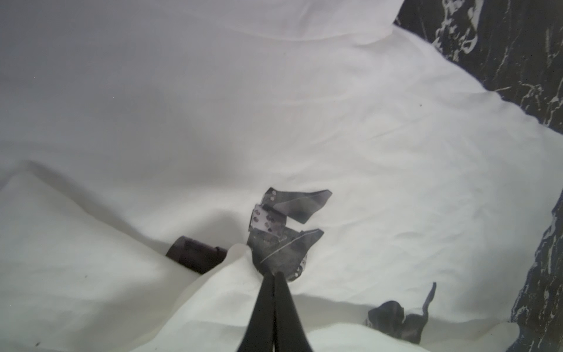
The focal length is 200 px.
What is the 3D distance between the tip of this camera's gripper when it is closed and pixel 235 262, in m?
0.038

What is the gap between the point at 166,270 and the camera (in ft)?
0.405

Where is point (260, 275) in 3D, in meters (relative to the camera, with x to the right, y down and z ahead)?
(-0.011, 0.070, 0.141)

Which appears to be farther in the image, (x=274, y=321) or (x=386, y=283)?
(x=386, y=283)

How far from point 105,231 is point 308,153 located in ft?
0.439

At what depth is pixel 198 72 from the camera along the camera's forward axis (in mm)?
116

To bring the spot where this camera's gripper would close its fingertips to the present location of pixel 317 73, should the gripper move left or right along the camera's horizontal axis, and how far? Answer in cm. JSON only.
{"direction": "right", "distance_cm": 2.9}

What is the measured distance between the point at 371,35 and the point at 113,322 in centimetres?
24.9

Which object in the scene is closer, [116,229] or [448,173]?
[116,229]

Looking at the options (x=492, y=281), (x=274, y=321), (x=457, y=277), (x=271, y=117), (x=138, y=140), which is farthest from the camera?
(x=492, y=281)

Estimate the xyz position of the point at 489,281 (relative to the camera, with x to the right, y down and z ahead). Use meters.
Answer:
(0.295, 0.142, 0.271)

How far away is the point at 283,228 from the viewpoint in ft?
0.501

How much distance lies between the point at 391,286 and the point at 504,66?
244mm

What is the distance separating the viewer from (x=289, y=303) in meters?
0.073

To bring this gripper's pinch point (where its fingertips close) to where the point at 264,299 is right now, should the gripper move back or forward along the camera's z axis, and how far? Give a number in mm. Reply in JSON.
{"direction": "back", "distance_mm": 20}

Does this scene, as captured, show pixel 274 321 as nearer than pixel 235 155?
Yes

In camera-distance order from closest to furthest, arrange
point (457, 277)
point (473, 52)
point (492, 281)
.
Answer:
1. point (473, 52)
2. point (457, 277)
3. point (492, 281)

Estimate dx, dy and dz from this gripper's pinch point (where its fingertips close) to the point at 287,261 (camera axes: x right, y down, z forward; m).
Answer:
(0.010, 0.018, 0.065)

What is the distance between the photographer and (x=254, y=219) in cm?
14.4

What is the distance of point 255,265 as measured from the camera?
15.1 cm

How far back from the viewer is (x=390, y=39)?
0.153m

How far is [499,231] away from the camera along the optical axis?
0.255 meters

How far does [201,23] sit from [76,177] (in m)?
0.105

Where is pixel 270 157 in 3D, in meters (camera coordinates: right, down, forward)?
(-0.004, -0.010, 0.139)

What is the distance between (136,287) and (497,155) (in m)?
0.363

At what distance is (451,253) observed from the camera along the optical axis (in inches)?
9.03

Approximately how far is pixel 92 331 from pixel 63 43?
0.484 feet
